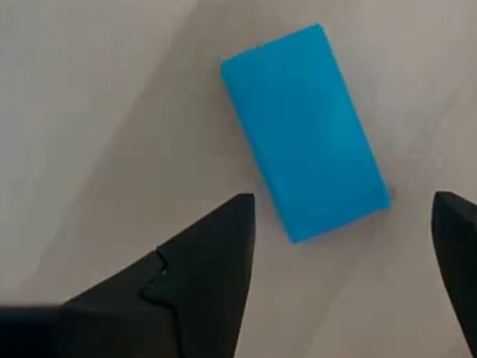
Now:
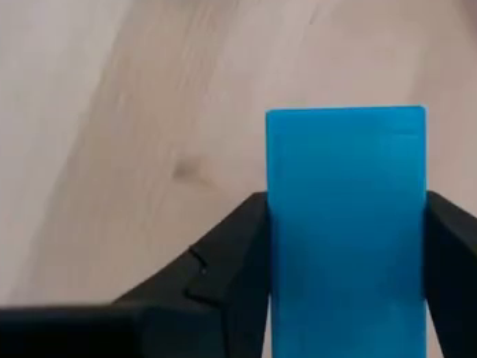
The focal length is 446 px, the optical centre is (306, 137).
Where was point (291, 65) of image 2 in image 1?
[463, 3]
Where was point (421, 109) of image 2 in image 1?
moved
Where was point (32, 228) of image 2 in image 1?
[93, 154]
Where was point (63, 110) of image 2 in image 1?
[157, 5]
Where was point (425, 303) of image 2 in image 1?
on the gripper
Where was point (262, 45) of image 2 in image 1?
out of view
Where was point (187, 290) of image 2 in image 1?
on the gripper
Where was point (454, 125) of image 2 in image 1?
out of view
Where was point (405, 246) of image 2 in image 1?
moved
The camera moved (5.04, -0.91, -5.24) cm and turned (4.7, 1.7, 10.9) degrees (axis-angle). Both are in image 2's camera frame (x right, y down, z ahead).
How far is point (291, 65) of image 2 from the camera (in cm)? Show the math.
Match in image 1: (463, 3)
Lens distortion: small
With the camera's turn undone = (463, 3) rotated by (-4.7, -1.7, -10.9) degrees = (421, 18)
Parallax in x = 421 - 291 = 130 px
Pixels from centre = 421 - 306 = 115 px
Depth = (focal length × move right - pixels from centre × move ahead) / parallax = (446 × 5.04 - 115 × (-5.24)) / 130 = (2247.84 - (-602.6)) / 130 = 2850.44 / 130 = 21.9 cm
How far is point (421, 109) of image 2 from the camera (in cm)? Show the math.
Match in image 1: it moved, so can't triangulate
Estimated depth ≈ 9.2 cm
